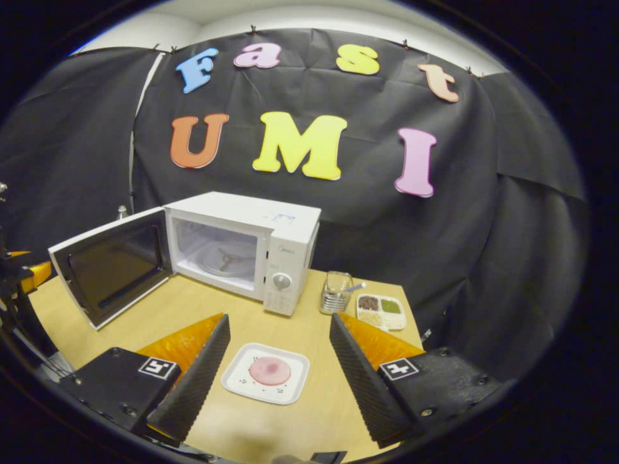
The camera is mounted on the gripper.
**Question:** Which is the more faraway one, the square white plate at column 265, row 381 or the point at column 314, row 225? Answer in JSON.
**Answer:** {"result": "point at column 314, row 225"}

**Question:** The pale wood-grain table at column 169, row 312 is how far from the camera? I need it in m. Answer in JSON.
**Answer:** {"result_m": 0.387}

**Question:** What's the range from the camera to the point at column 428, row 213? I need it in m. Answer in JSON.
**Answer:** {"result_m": 0.756}

